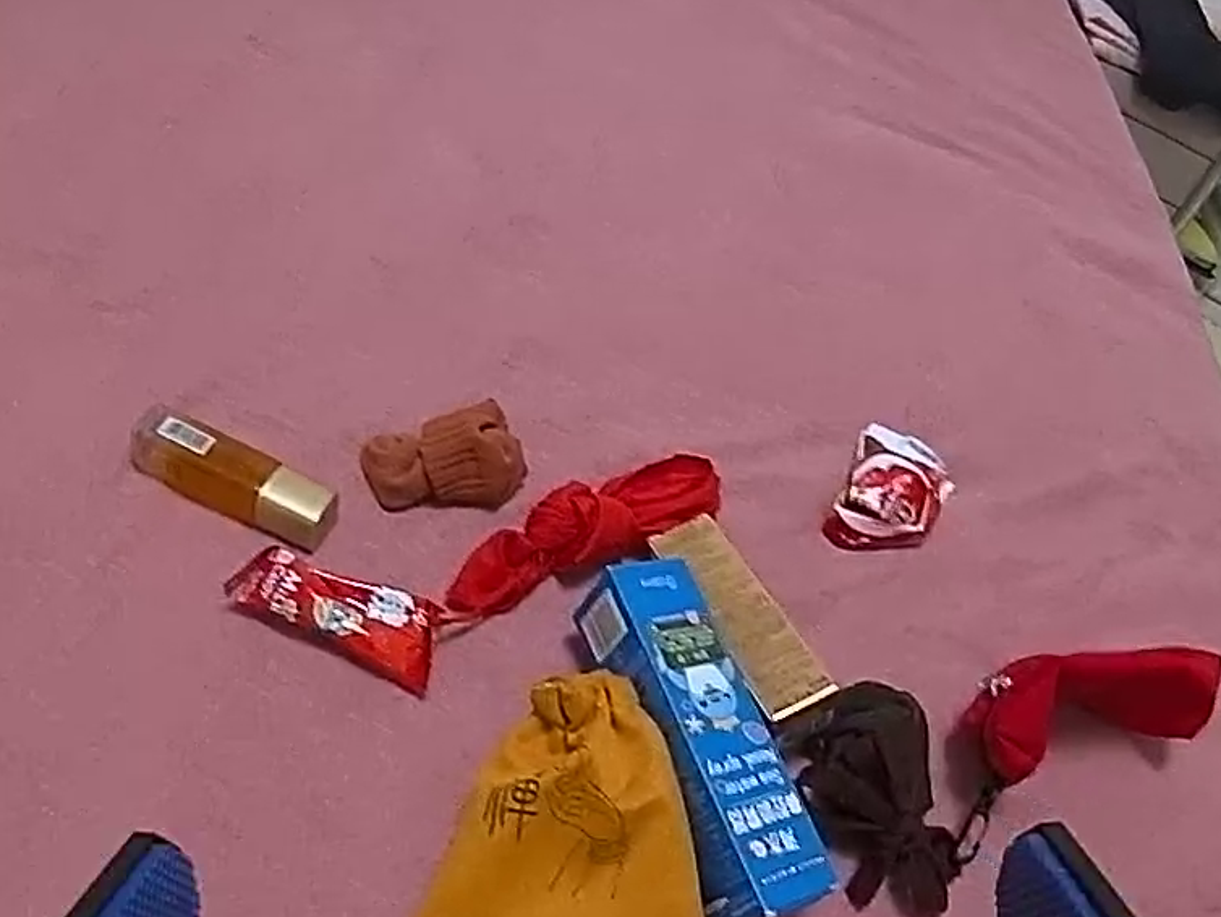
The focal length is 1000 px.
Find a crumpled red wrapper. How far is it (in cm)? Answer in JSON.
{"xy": [889, 494], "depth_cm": 56.2}
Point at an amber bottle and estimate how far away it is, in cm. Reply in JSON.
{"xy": [233, 478], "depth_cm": 48.3}
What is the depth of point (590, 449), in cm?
56.6
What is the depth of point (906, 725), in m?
0.46
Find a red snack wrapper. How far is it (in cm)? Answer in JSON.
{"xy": [336, 616], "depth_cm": 45.9}
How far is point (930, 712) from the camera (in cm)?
51.7
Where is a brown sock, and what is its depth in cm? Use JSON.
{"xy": [449, 454], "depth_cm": 50.9}
